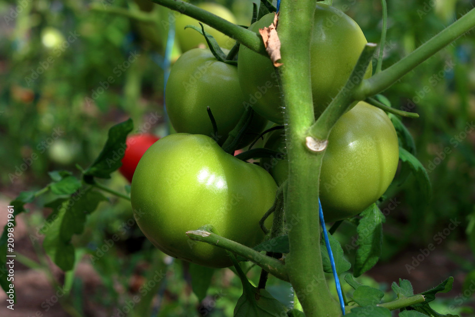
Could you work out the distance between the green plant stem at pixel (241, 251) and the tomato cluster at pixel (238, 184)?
distance from the green plant stem at pixel (241, 251) to the tomato cluster at pixel (238, 184) is roughly 5.0 centimetres
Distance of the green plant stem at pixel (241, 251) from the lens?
The distance from the camera to the green plant stem at pixel (241, 251) comes out to 29.8 centimetres.
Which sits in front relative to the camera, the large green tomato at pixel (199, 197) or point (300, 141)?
Of the two, the large green tomato at pixel (199, 197) and point (300, 141), the one nearest the camera is point (300, 141).
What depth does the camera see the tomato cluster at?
The tomato cluster lies at roughly 33.7 centimetres from the camera.
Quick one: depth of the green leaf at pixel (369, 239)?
In this image, the depth of the green leaf at pixel (369, 239) is roughly 37.8 centimetres.
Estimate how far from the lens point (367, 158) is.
Along the camera's viewing axis, point (367, 158) is 33.8 centimetres out.
